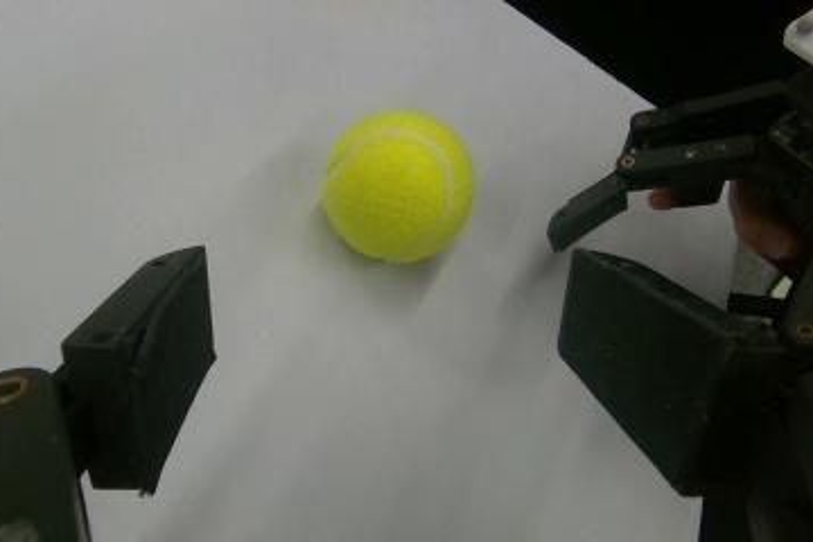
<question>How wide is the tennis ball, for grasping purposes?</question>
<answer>About 2.4 inches.</answer>
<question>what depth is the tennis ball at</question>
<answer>About 7.6 inches.</answer>
